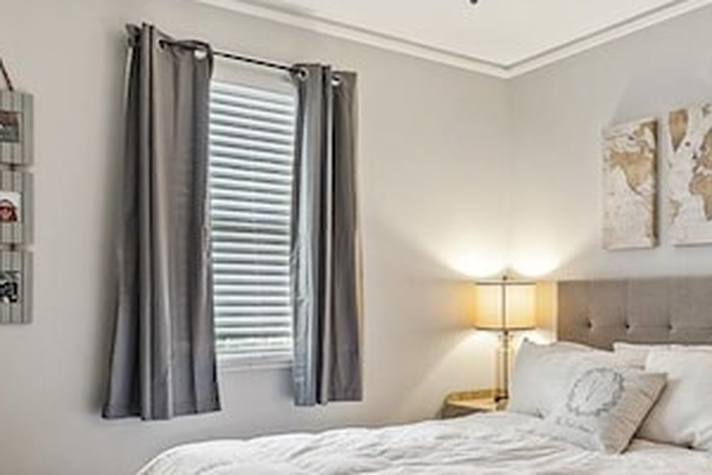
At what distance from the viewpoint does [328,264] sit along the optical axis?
3888mm

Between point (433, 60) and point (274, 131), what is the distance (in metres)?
1.18

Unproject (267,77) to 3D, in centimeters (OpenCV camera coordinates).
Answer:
(-44, -82, 399)

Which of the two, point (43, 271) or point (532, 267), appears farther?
point (532, 267)

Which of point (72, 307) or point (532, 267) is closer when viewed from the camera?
point (72, 307)

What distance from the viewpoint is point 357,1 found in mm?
3860

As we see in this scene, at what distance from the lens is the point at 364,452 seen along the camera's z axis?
2.55 metres

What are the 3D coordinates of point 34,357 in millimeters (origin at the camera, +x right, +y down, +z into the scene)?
(-1376, 539, 3322)

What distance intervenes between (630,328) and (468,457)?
1543 mm

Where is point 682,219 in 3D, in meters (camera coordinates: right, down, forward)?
(1.67, -0.10, 3.49)

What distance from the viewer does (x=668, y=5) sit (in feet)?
12.0

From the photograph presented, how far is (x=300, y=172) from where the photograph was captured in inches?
156

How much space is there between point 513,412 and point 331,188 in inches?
60.8

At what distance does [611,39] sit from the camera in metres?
4.04

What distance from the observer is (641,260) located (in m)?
3.73

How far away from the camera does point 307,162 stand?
3956 mm

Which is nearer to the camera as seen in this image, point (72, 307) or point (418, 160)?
point (72, 307)

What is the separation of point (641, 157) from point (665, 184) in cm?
21

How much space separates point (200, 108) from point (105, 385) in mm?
1384

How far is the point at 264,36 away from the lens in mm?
4003

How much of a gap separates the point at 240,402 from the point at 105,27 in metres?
1.88
